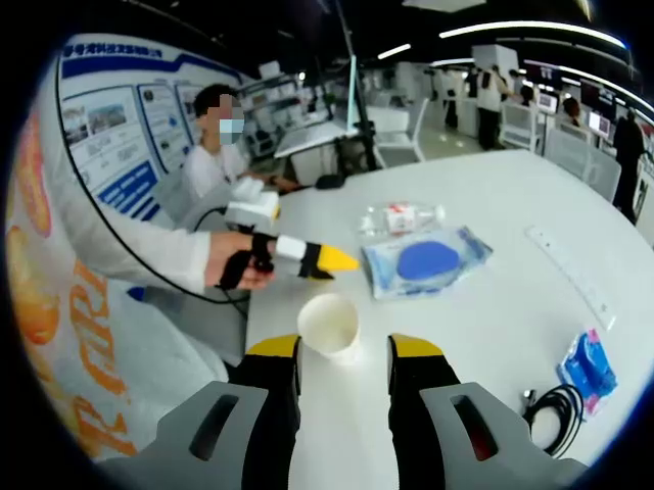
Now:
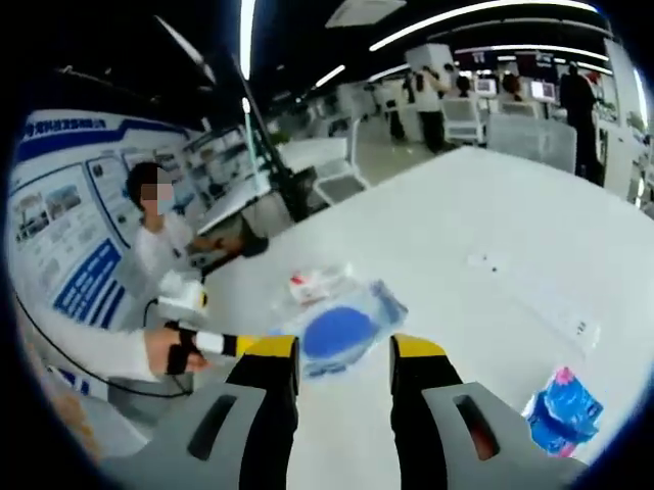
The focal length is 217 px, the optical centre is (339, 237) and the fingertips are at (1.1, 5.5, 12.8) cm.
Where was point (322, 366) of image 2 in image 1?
[417, 286]
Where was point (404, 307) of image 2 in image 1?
[490, 248]
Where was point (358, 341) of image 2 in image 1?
[447, 271]
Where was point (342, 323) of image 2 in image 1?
[433, 254]
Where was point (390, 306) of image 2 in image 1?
[477, 247]
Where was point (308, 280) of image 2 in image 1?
[405, 210]
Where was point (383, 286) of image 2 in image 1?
[468, 231]
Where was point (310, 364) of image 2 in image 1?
[405, 284]
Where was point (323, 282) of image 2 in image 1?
[417, 216]
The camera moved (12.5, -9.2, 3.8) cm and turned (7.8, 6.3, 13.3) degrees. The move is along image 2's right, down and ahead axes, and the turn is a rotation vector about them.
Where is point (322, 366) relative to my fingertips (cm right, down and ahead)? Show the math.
Match in image 1: (417, 286)
Lens distortion: too large to triangulate
Estimated depth ≈ 26.6 cm
Right of the camera ≈ -2.4 cm
Down from the camera ≈ 18.2 cm
Offset = (right, down, depth) − fingertips = (-2.4, 18.2, 26.6) − (1.1, 5.5, 12.8) = (-3.5, 12.7, 13.8) cm
Between the fingers? no
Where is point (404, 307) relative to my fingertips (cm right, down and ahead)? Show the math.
Match in image 1: (490, 248)
Lens distortion: too large to triangulate
Estimated depth ≈ 27.8 cm
Right of the camera ≈ 8.9 cm
Down from the camera ≈ 9.6 cm
Offset = (right, down, depth) − fingertips = (8.9, 9.6, 27.8) − (1.1, 5.5, 12.8) = (7.8, 4.1, 15.0) cm
Between the fingers? no
